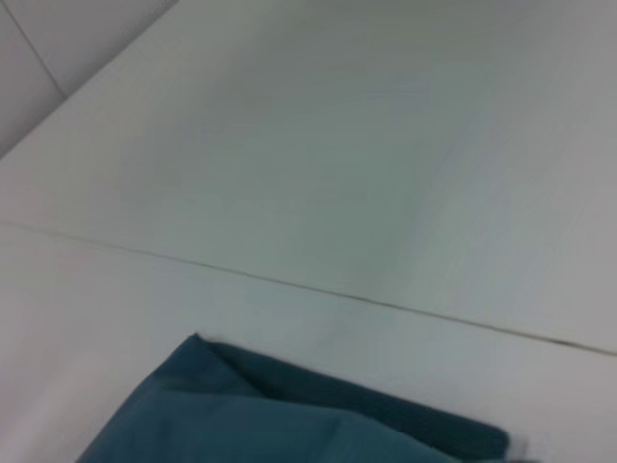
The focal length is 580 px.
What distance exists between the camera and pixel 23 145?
77.2cm

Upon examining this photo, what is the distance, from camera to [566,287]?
1.235 feet

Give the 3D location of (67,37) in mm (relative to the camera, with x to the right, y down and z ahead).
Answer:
(-351, -281, 841)

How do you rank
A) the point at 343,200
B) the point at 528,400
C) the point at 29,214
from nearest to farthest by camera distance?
the point at 528,400, the point at 343,200, the point at 29,214

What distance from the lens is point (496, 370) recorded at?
0.35 meters

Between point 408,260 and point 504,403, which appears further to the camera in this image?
point 408,260

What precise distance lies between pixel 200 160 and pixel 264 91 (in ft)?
0.42

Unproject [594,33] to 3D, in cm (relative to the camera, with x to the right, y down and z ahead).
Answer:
(27.0, -19.4, 56.8)

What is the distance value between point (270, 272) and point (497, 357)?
18.8cm

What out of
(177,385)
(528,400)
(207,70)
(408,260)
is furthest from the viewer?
(207,70)

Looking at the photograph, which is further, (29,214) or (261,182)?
(29,214)

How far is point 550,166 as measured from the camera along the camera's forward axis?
458 mm

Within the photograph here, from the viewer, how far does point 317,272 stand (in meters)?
0.45

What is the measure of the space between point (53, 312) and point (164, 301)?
109mm

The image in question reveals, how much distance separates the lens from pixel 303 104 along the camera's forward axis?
25.09 inches

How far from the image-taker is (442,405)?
0.34 metres

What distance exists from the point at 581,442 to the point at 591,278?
0.11 m

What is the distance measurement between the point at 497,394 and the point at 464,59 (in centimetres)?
38.3

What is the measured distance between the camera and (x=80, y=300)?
0.51 metres

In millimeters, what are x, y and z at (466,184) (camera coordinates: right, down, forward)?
(122, -40, 472)

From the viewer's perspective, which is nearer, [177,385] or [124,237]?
[177,385]

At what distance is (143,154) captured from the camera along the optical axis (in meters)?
0.66

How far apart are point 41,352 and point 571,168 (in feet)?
1.45
